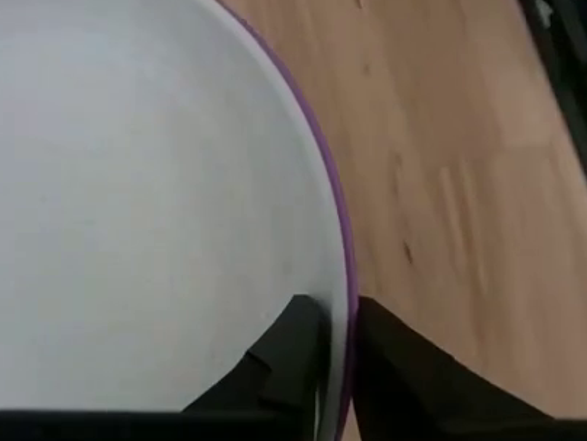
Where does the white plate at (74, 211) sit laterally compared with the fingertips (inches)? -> 2.7 inches to the left, approximately.
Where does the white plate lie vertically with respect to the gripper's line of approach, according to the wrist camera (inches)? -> That's 0.6 inches up, gripper frame.
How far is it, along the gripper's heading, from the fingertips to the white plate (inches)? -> 1.5 inches ahead.
